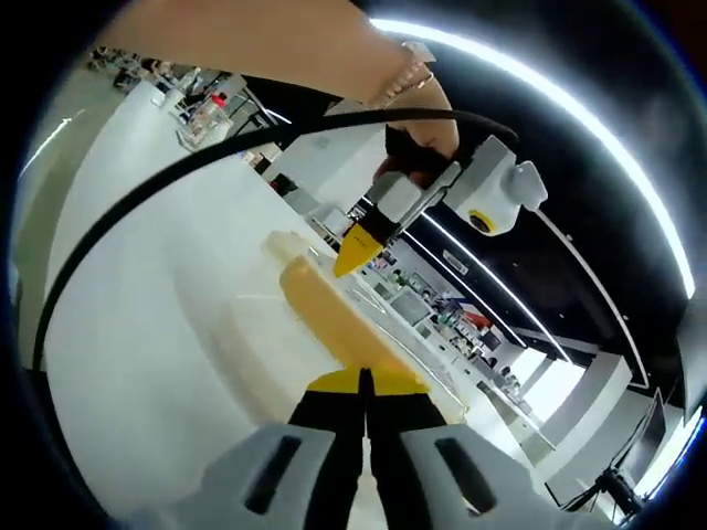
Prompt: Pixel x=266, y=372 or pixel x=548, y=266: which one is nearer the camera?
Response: I'd say pixel x=266, y=372.

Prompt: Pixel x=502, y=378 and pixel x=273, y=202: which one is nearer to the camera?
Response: Pretty sure it's pixel x=273, y=202.

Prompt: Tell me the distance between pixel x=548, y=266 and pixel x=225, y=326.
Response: Roughly 394 cm.

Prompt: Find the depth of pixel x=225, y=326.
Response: It's 16 cm away.

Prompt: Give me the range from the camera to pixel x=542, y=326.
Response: Maybe 393 cm.

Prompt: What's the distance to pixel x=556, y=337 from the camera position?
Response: The depth is 371 cm.

